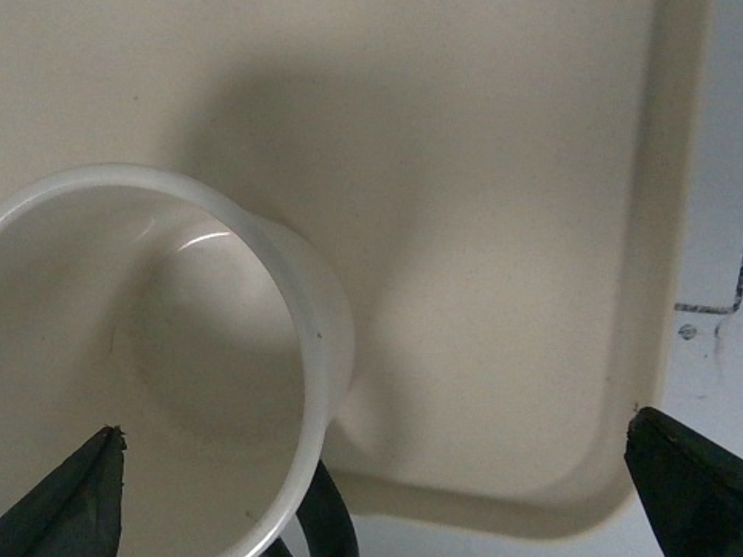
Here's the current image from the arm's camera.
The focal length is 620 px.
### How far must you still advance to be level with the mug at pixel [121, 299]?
Approx. 0.11 m

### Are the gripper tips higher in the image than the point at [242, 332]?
No

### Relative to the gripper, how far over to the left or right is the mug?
Left: 0.07 m

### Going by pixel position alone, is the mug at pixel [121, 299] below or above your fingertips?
Above

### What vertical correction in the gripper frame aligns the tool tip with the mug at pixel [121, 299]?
Down: 0.04 m

